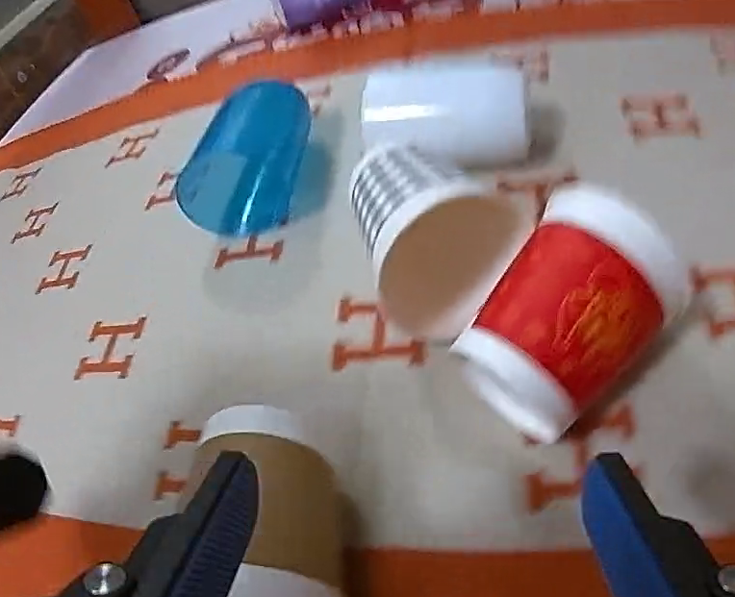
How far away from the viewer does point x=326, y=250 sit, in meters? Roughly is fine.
0.33 meters.
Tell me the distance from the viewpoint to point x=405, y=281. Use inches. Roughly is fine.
9 inches.
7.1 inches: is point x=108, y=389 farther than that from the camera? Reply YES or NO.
YES.
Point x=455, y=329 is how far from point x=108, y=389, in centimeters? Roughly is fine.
20 centimeters.
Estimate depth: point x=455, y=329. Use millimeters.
260 millimeters.
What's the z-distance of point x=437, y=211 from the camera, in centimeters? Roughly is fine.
22 centimeters.
